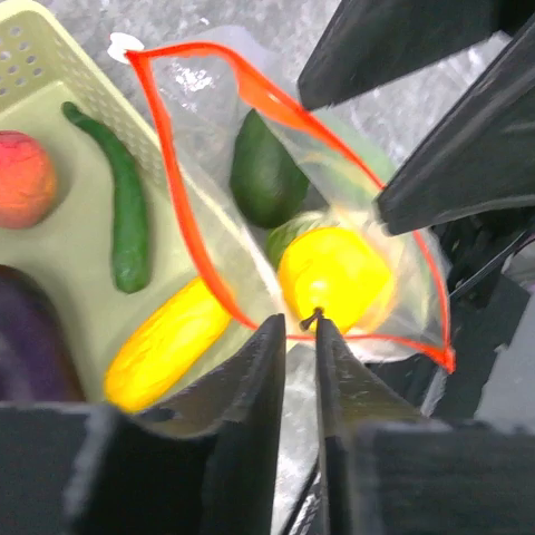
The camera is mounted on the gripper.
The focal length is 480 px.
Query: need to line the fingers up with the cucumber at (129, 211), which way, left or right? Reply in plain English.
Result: Pretty sure it's left.
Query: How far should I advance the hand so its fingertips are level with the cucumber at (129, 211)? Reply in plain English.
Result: Close to 18 cm.
